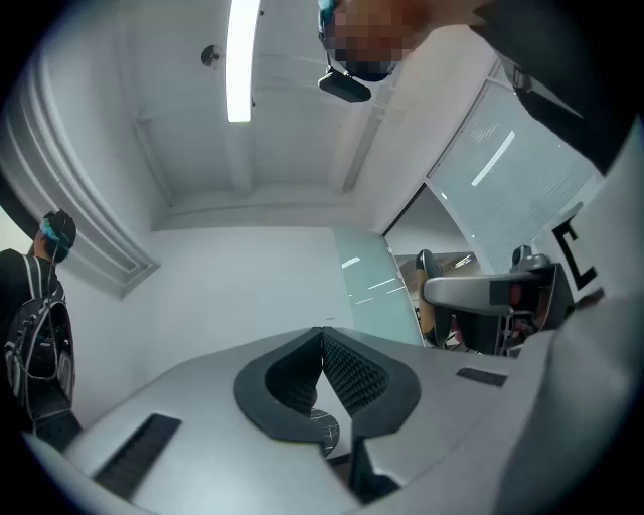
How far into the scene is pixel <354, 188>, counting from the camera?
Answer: I'd estimate 247 cm.
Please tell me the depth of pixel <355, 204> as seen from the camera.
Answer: 229 cm.
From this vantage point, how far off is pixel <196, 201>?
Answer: Maybe 167 cm.
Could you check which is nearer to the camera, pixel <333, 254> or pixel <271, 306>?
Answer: Pixel <271, 306> is nearer the lens.
